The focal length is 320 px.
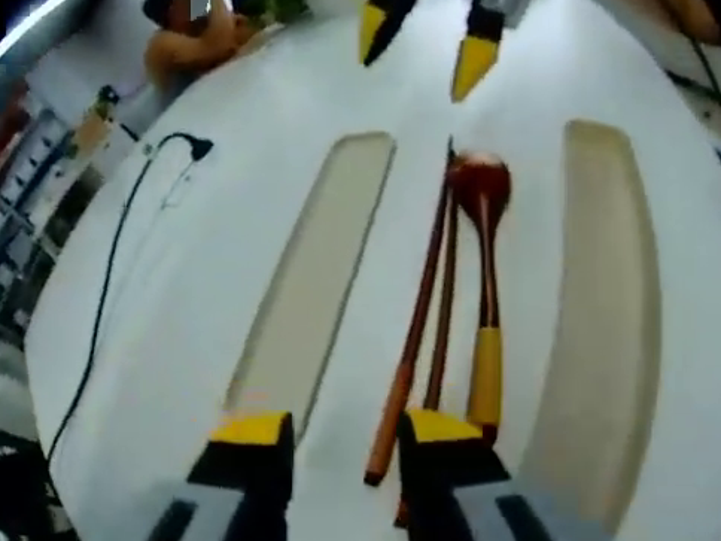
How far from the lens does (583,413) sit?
10.0 cm

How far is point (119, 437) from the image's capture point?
0.180m

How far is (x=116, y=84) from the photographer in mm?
2743

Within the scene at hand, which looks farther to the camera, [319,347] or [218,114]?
[218,114]

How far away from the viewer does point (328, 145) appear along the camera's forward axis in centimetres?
26.4

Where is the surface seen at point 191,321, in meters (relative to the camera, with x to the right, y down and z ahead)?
(-0.130, 0.039, 0.212)

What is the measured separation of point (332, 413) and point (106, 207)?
0.657 metres

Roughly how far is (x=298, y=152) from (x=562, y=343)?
26.1 centimetres

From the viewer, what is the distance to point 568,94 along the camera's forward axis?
0.200 m

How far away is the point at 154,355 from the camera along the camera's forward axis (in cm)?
21.0

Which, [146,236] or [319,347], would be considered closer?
[319,347]

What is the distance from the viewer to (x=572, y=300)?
12.7cm

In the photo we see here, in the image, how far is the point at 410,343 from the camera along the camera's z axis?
0.480 feet

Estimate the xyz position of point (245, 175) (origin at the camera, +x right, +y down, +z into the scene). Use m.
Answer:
(-0.117, -0.097, 0.291)

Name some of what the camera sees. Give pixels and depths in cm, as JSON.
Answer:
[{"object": "wooden spoon", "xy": [484, 240], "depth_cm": 15.7}, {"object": "white table", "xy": [219, 266], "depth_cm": 23.2}]

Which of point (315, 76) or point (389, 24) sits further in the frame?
point (315, 76)

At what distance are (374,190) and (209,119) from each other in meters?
0.423

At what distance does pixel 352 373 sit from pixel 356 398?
1.4 centimetres
